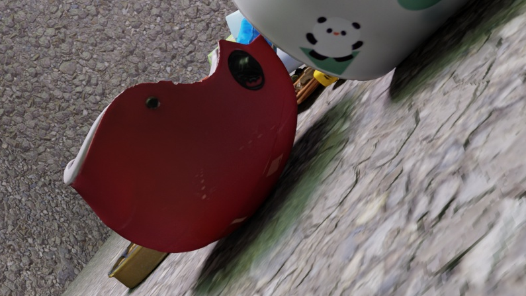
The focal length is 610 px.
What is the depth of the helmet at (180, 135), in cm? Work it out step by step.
Edges: (108, 227), (279, 57)
Physical size ≈ 22.5 cm
Size in the image = √((279 − 108)² + (227 − 57)²) = 241 px
Distance from the camera = focal length × physical size / size in the image = 610 × 22.5 / 241 = 57.0 cm
